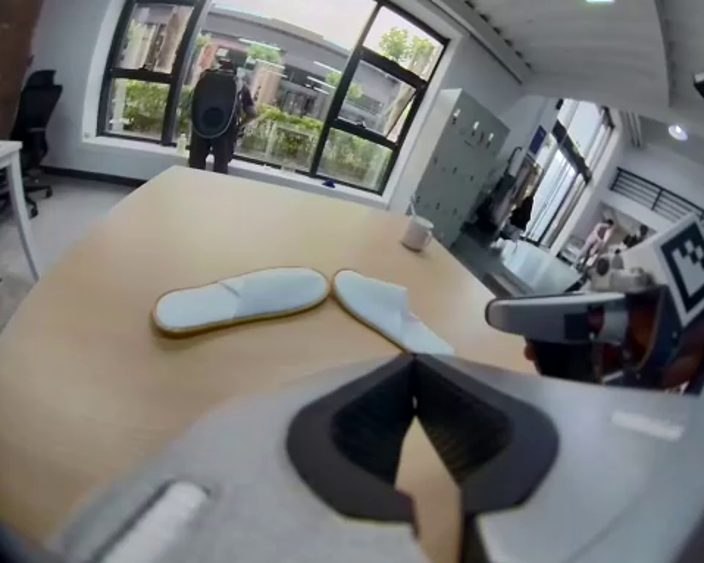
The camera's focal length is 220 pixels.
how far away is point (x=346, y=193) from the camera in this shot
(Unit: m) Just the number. 2.292
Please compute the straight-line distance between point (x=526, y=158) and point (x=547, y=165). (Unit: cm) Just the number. 158.9
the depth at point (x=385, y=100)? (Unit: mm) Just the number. 1960
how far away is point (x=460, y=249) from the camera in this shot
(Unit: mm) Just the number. 2901
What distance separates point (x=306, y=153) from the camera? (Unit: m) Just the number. 2.228
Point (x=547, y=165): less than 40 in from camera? No.
